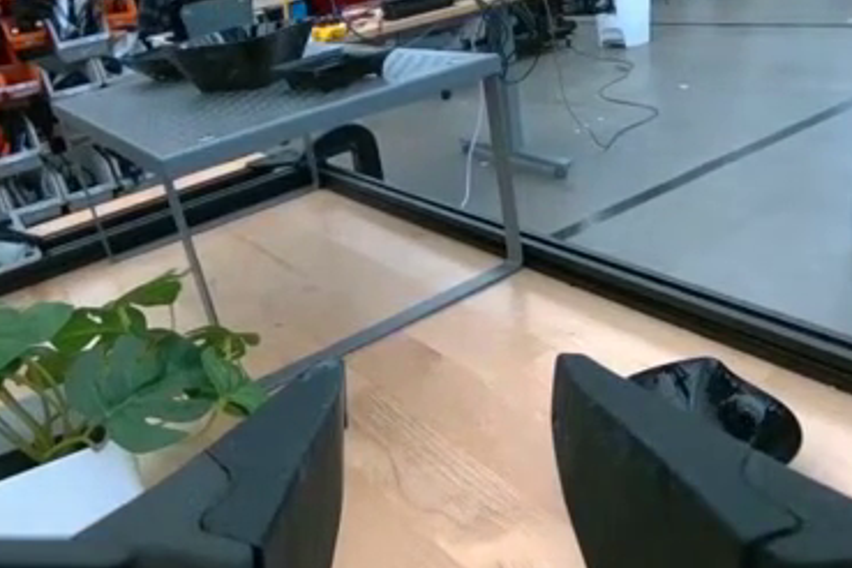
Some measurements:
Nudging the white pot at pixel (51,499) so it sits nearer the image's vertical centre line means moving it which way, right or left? right
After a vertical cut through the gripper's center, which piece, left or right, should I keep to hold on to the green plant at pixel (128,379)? left
